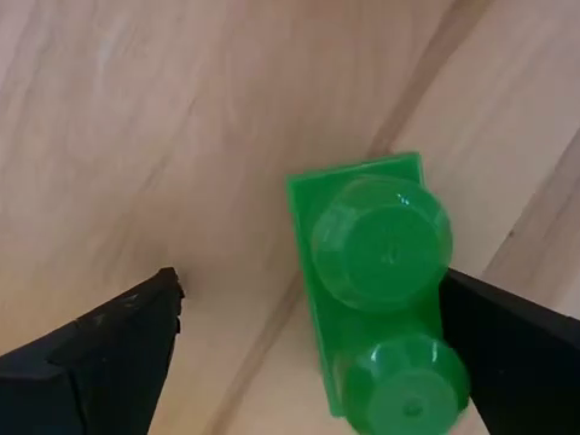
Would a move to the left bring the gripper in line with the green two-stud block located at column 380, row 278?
No
